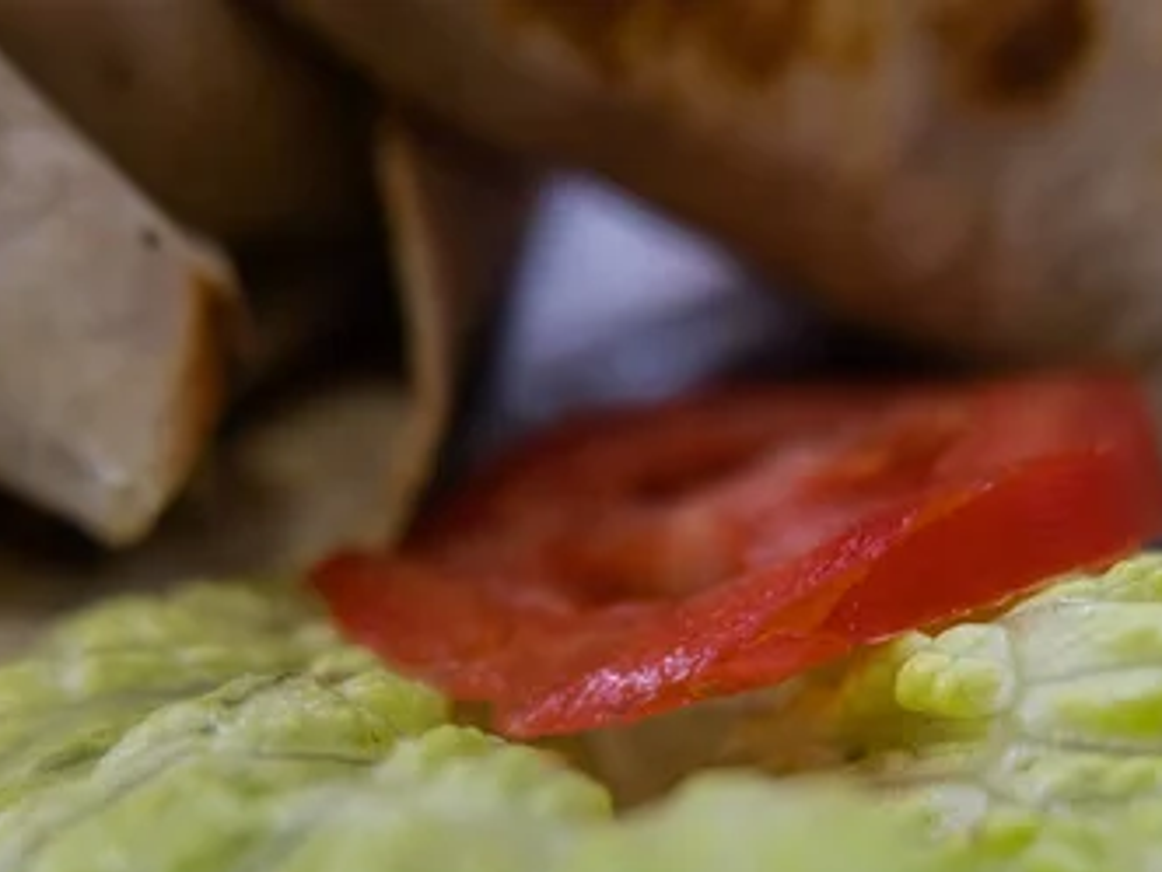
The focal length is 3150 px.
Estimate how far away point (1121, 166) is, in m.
0.242
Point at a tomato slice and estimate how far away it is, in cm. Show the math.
Pixel: (750, 537)
Opposite edges: (344, 628), (1156, 453)
Size in pixels = sqrt((1156 - 344)^2 + (628 - 453)^2) = 831 px
Real size: about 5.6 cm
Distance from the camera = focal length * real size / size in pixels = 3150 * 5.6 / 831 = 21.2 cm
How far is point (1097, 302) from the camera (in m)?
0.251
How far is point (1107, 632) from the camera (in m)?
0.169
